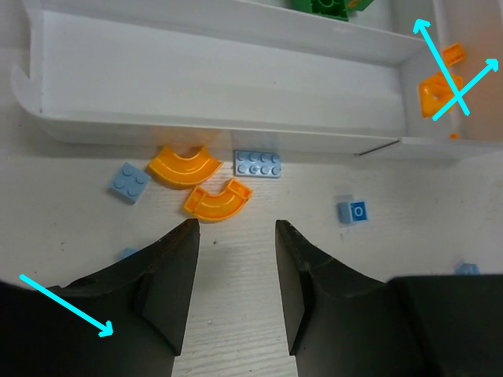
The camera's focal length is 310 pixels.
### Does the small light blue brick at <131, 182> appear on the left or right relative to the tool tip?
left

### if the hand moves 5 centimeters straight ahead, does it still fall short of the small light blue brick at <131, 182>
no

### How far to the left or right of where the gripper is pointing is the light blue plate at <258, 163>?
right by 0.9 centimeters

